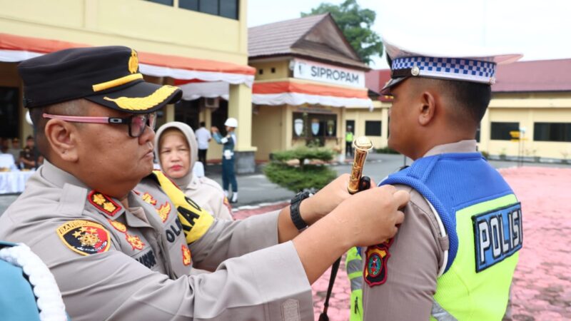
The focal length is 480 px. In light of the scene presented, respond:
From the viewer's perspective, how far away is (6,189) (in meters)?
9.23

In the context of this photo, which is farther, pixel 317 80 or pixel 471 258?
pixel 317 80

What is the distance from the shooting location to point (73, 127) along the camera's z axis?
1366 millimetres

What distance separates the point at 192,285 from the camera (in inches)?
46.6

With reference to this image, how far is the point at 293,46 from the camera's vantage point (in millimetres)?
17797

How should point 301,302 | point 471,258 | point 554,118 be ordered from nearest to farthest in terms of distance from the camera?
point 301,302
point 471,258
point 554,118

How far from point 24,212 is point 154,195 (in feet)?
2.03

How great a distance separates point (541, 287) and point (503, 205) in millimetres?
4307

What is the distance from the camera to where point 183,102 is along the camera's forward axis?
16.6m

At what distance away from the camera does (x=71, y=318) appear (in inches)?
45.7

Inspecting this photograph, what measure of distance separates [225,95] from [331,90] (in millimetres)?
4895

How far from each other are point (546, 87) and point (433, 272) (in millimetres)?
28082

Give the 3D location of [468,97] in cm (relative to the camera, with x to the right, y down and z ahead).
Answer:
(59, -20, 154)

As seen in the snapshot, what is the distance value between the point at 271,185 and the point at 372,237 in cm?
1158

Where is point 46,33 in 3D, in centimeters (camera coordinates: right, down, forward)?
(-514, -274, 1034)

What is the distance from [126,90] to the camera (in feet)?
4.61

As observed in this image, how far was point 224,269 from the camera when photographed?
3.97 feet

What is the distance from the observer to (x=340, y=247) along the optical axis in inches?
47.4

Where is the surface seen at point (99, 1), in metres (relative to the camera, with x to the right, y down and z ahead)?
(-4.39, -3.77, 11.35)

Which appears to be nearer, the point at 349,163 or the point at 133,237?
the point at 133,237

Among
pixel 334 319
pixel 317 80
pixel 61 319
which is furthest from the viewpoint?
pixel 317 80

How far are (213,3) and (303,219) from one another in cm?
1331

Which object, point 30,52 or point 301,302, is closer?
point 301,302
